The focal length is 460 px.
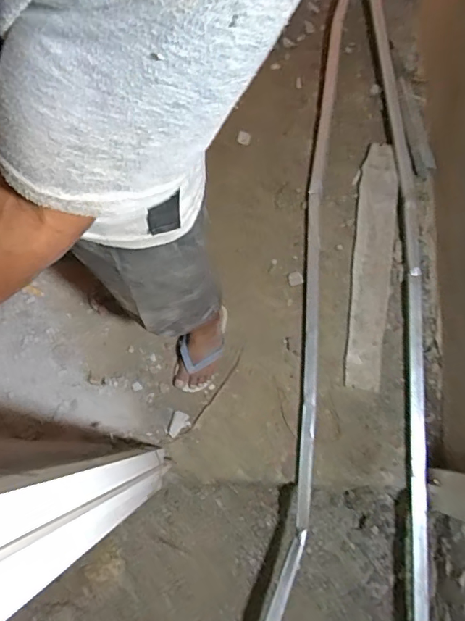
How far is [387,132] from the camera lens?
1256 millimetres

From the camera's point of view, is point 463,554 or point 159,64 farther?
point 463,554

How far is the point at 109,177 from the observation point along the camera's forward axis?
0.264 m

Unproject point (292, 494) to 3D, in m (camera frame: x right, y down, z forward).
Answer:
(0.149, 0.458, 1.148)

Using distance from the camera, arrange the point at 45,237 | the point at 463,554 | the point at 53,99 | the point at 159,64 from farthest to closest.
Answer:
1. the point at 463,554
2. the point at 45,237
3. the point at 53,99
4. the point at 159,64

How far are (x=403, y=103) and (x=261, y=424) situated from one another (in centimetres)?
92.8

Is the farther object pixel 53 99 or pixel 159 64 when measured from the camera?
pixel 53 99

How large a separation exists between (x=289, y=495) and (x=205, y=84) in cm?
111.6

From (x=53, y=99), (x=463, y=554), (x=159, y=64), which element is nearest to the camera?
(x=159, y=64)

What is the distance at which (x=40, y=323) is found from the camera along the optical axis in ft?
3.862

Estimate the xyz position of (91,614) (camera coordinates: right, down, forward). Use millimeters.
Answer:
(-343, 741, 1138)

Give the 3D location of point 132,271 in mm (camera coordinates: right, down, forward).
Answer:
(-122, -48, 568)

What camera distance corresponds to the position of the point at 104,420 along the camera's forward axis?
1.113 meters

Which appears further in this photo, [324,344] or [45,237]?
[324,344]

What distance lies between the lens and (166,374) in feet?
3.723

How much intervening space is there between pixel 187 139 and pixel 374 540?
3.874 ft

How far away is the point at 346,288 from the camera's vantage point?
1.190m

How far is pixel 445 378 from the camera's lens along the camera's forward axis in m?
1.118

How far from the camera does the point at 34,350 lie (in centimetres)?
116.2

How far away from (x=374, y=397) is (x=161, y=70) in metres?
1.034

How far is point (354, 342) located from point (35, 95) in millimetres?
1041

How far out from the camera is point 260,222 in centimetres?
127.0

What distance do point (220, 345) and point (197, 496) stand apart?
40.3 cm
